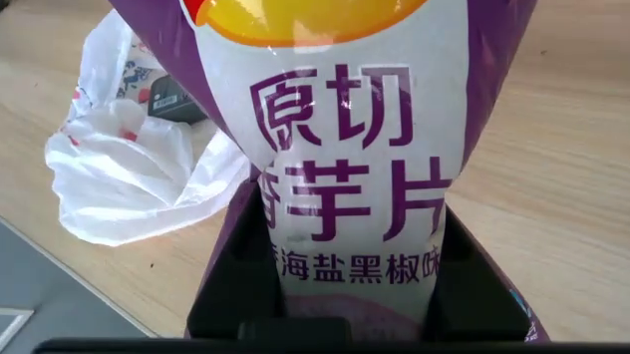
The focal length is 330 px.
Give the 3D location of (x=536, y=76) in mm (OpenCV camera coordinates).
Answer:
(209, -95, 304)

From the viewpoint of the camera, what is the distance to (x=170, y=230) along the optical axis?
1.014ft

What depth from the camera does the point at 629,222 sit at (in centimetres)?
23.0

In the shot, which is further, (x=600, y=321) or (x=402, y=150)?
(x=600, y=321)

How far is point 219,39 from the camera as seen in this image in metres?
0.063

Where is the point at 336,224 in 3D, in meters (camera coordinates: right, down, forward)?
(0.004, 0.010, 0.066)

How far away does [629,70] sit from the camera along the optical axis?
0.941 ft

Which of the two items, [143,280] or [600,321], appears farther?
[143,280]

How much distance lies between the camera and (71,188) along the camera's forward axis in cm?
31.3

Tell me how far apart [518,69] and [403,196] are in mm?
324

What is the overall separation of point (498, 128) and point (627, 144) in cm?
9.2

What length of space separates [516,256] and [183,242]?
0.276m

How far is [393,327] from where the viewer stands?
74 mm

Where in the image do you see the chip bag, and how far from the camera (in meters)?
(346, 147), 0.062 meters

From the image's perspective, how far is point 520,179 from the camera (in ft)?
0.858

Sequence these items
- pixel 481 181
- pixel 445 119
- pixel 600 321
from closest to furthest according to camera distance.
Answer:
pixel 445 119 → pixel 600 321 → pixel 481 181

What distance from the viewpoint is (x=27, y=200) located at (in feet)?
1.286

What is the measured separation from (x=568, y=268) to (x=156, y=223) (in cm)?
33.7
